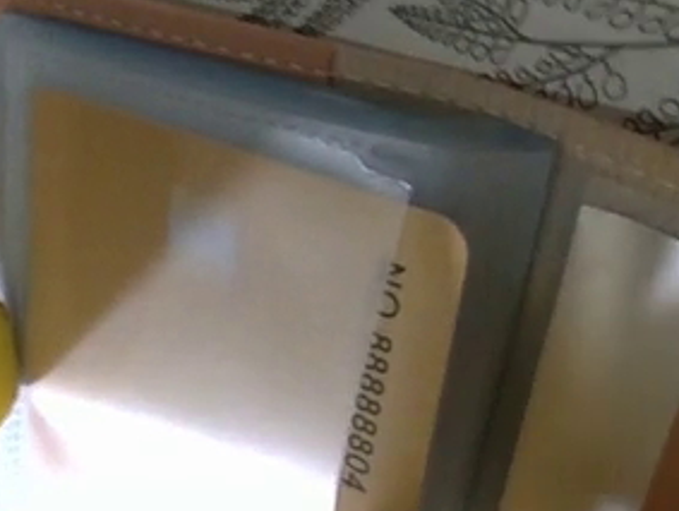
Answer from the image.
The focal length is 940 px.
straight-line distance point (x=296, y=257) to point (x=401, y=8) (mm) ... 27
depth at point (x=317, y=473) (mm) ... 96
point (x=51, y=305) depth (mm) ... 111
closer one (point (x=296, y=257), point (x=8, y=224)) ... point (x=296, y=257)
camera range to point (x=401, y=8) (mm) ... 92
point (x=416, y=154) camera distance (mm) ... 80
